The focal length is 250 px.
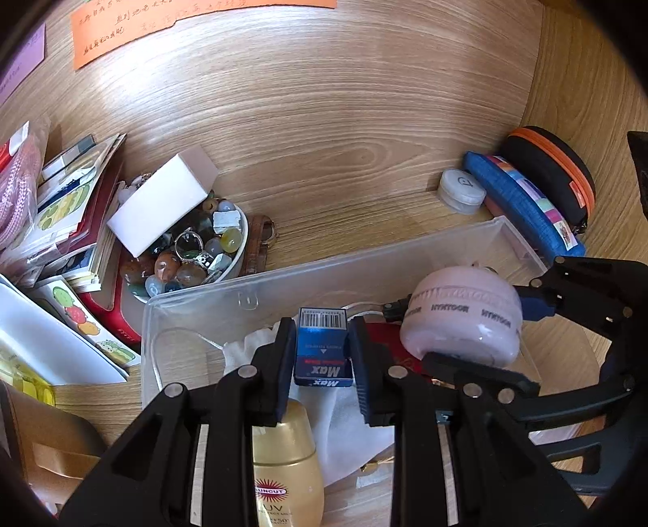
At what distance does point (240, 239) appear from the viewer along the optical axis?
6.70 inches

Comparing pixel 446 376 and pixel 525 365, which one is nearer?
pixel 446 376

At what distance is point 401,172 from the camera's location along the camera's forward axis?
10.61 inches

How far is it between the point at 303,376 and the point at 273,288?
2.02 inches

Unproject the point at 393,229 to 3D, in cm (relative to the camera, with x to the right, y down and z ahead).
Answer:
(7.5, -3.5, 25.7)

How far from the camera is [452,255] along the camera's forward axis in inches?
6.58

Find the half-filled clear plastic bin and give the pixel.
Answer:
[365,264]

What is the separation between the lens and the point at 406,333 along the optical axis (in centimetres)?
10.5

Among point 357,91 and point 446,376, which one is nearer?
point 446,376

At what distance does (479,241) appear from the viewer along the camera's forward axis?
16.6 centimetres

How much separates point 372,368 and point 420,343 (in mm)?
34

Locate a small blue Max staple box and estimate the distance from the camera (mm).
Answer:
[323, 352], 117 mm

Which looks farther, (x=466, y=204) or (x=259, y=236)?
(x=466, y=204)

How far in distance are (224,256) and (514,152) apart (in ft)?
1.19

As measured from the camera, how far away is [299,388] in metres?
0.11

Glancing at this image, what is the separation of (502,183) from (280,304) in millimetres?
282

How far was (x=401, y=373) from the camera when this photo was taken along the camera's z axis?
0.249ft

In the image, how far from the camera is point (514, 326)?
77 mm

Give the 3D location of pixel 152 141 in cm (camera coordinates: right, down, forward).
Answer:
(-13.8, -9.8, 14.7)
